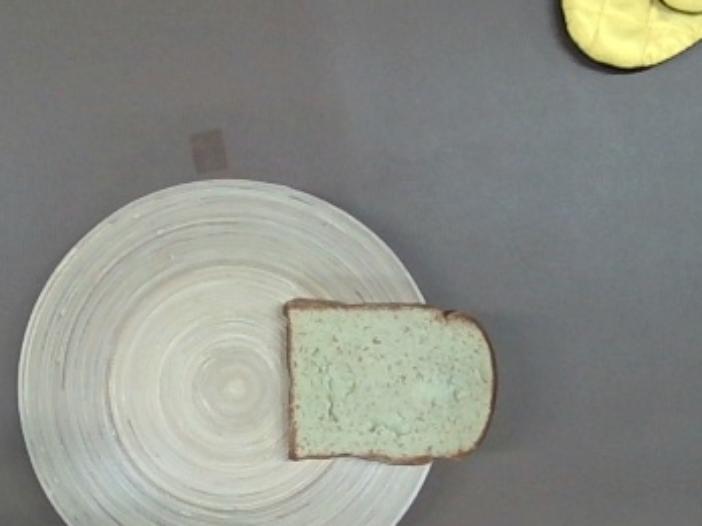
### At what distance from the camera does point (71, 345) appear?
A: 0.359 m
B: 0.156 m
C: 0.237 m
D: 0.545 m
D

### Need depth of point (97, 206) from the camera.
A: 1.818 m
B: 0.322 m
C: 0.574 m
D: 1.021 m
C

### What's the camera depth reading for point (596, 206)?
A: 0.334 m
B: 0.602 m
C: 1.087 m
B

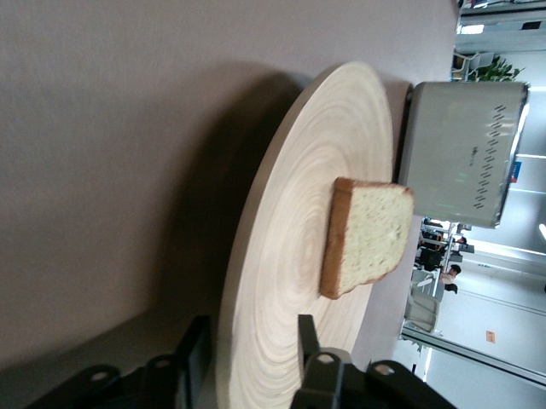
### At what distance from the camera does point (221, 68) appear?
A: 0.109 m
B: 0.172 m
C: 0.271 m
B

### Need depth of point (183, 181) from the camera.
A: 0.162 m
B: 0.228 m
A

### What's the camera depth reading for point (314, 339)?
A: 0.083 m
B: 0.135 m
B

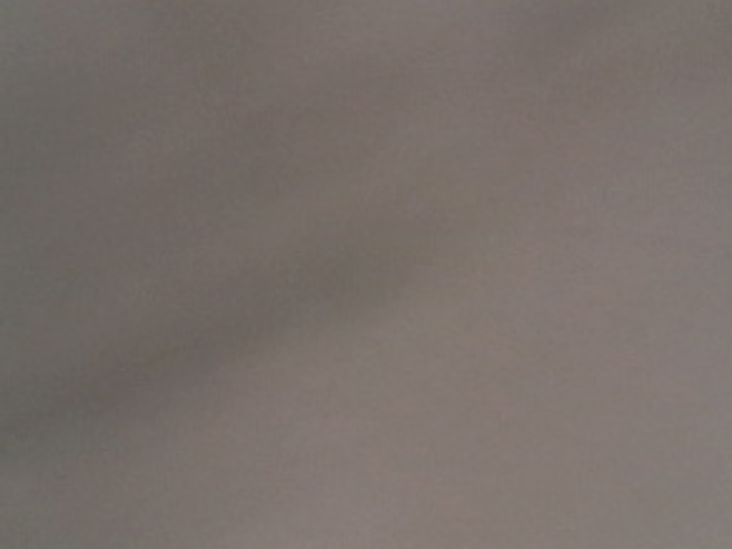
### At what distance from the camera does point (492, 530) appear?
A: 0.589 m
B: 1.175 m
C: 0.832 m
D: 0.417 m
D

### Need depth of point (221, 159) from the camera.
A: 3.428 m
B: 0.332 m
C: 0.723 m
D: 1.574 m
B

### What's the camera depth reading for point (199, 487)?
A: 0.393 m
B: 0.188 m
A

